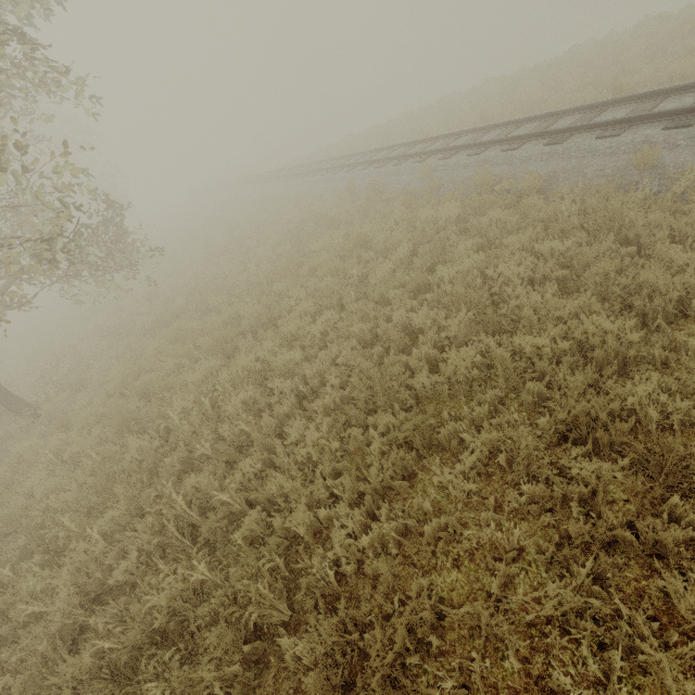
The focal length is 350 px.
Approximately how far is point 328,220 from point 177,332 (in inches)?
251

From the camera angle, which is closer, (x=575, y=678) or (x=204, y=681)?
(x=575, y=678)

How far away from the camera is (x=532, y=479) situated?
3.67 m

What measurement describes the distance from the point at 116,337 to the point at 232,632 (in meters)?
11.3

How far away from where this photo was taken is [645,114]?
24.0 ft

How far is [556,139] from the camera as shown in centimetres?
871

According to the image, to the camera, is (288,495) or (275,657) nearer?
(275,657)

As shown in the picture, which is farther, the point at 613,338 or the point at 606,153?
the point at 606,153

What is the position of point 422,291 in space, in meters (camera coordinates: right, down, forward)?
(1.51, -1.12, 6.94)

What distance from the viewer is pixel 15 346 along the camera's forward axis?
17547 millimetres

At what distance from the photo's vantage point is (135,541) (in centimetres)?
478

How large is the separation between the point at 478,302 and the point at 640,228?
2.58 meters

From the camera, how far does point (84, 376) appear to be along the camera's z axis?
1012cm

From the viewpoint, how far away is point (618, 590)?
2.79 meters

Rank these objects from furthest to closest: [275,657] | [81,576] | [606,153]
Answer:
[606,153], [81,576], [275,657]

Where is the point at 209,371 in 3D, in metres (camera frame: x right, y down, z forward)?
(-2.97, 0.52, 7.46)

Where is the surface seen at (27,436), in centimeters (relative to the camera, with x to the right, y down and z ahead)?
(-795, 220, 864)

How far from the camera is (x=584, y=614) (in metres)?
2.76

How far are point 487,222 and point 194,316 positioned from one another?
8.14m

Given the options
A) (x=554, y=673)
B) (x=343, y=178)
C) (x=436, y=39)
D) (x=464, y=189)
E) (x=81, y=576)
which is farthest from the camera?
(x=436, y=39)

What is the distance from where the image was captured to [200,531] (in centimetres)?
444
